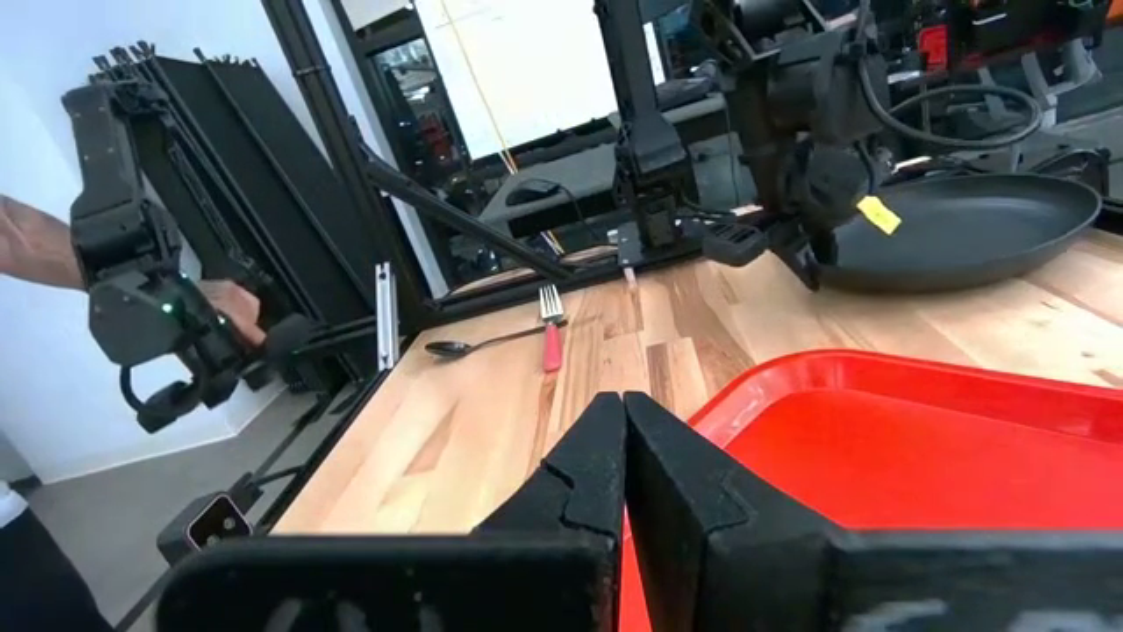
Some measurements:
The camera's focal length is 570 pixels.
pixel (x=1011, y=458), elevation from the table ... 0.000 m
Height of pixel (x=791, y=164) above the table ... 0.137 m
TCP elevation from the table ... 0.188 m
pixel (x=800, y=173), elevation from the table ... 0.128 m
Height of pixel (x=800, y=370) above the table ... 0.016 m
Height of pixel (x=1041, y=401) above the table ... 0.017 m
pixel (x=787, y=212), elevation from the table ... 0.095 m
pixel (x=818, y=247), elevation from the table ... 0.046 m
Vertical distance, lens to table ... 0.247 m
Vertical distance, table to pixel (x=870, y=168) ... 0.122 m
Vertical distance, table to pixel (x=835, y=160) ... 0.136 m
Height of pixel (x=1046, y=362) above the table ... 0.000 m
